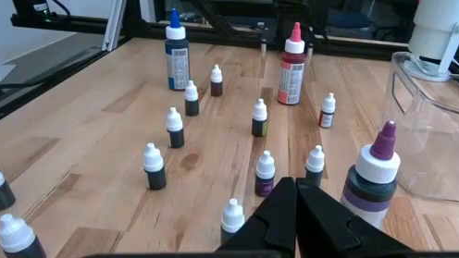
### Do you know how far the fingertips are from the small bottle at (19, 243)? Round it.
approximately 8 inches

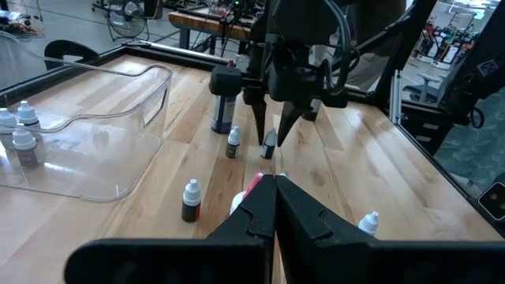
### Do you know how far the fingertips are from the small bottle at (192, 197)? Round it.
approximately 6 inches

